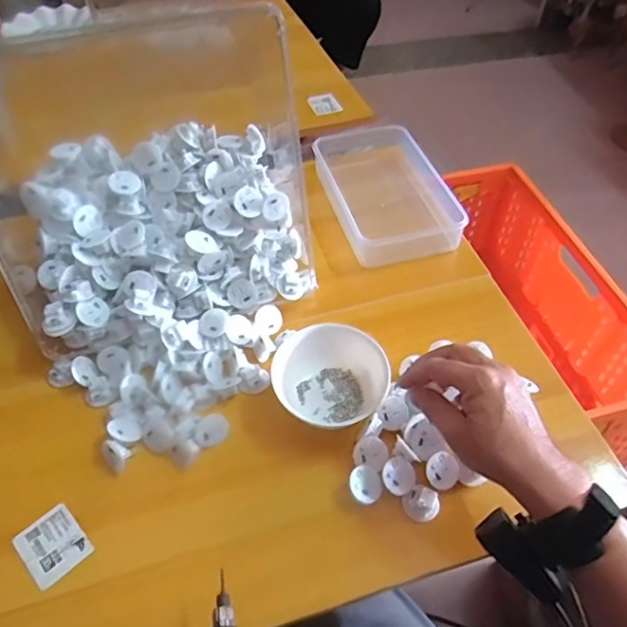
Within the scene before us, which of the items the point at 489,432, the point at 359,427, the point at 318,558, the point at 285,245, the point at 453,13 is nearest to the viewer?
the point at 489,432

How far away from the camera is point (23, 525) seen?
19.49 inches

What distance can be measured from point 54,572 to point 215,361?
0.236 m

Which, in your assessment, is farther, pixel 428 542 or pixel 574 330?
pixel 574 330

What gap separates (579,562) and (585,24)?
81.31 inches

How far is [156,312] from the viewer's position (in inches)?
22.94

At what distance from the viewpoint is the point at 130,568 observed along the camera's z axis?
474 mm

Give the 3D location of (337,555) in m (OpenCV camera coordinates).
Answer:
(0.022, 0.220, 0.496)

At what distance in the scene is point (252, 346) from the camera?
1.984 ft

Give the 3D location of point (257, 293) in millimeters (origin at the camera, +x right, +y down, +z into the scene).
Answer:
(-62, -22, 615)

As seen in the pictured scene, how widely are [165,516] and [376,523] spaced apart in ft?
0.635

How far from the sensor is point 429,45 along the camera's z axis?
6.228 ft

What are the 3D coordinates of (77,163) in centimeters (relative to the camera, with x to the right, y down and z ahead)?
(-25.6, -16.2, 60.1)

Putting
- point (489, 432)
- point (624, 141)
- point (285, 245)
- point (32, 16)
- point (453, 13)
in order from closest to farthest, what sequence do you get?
point (489, 432)
point (285, 245)
point (32, 16)
point (624, 141)
point (453, 13)

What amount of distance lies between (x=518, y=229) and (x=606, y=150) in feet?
2.004

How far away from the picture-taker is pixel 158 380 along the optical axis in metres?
0.562

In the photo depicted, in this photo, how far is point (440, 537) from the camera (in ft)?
1.615

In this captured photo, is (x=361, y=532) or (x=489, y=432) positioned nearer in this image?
(x=489, y=432)

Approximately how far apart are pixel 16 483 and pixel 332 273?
0.405 m

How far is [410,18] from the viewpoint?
227.8cm

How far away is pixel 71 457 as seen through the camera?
0.535 metres

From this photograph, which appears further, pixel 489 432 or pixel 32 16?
pixel 32 16

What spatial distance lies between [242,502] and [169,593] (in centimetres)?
9.6
